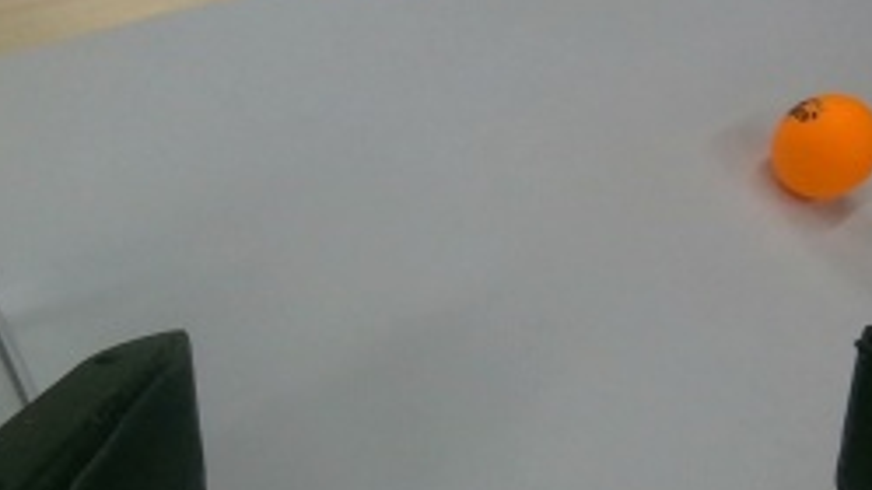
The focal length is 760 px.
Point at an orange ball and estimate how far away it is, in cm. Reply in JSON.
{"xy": [828, 134], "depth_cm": 28.2}
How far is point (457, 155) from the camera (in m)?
0.29
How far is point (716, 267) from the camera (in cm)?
28.0
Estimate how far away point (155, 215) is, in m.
0.25
